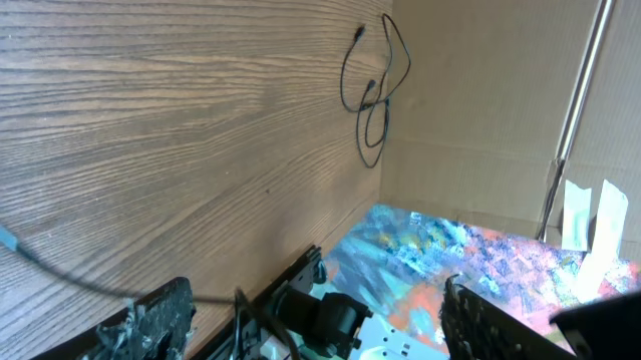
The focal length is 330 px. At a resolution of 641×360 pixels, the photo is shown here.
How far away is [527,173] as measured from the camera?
807 millimetres

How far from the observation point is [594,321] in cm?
18.5

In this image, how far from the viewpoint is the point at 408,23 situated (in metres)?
0.832

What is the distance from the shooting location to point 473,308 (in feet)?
0.253

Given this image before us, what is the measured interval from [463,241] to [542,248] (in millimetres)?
194

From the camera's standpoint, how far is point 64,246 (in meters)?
0.271

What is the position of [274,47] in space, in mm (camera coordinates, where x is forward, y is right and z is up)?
(461, -65, 187)

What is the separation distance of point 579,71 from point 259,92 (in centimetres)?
69.8

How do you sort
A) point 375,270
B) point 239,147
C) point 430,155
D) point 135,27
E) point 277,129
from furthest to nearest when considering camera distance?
point 375,270
point 430,155
point 277,129
point 239,147
point 135,27

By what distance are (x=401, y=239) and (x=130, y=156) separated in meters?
0.898

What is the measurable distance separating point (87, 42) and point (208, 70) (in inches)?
4.86

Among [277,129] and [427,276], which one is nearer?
[277,129]

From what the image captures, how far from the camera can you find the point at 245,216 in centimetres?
47.1

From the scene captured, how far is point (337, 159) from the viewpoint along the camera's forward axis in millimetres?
710

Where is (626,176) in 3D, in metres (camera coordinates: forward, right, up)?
(0.714, 0.679, 0.007)

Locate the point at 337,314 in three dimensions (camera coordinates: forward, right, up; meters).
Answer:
(0.469, 0.025, -0.194)

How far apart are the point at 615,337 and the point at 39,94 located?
403 millimetres

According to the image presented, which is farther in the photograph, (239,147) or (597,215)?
(597,215)

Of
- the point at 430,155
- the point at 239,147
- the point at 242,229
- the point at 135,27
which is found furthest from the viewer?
the point at 430,155

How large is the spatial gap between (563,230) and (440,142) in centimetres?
36.9

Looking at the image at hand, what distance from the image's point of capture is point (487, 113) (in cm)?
80.9

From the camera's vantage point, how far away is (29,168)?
242 millimetres

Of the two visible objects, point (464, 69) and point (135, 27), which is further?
point (464, 69)
